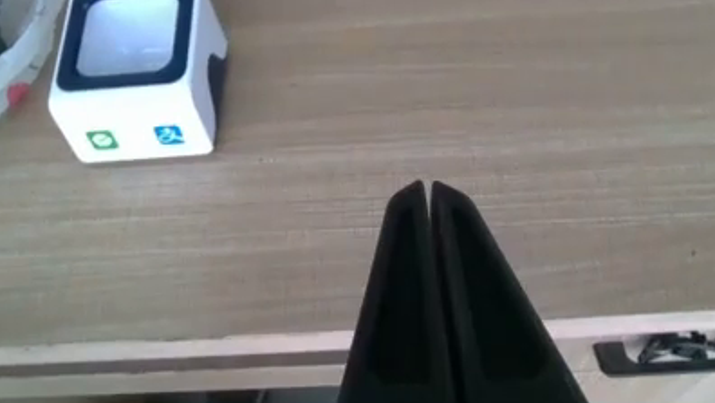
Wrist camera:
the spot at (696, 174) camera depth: 15in.
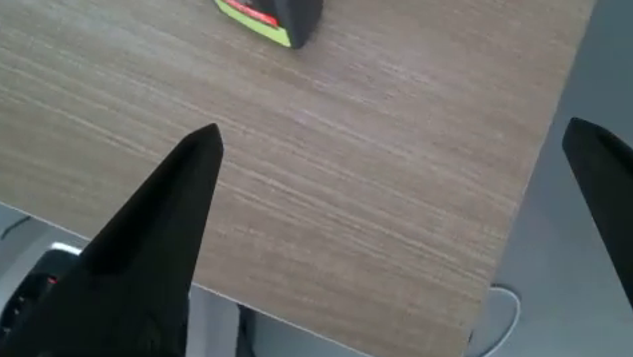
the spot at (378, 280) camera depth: 11in.
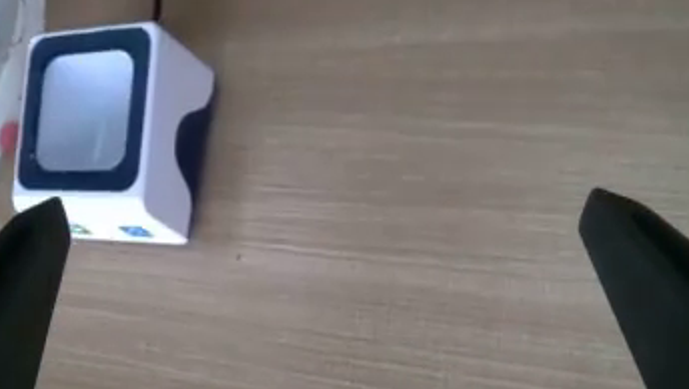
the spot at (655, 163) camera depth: 13in.
